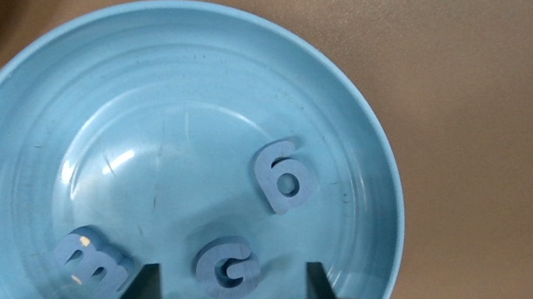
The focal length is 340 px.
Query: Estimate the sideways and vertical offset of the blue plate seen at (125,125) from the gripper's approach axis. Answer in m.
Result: It's 0.050 m left and 0.073 m up in the gripper's frame.
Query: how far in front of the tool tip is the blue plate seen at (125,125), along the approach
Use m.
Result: Close to 0.005 m.
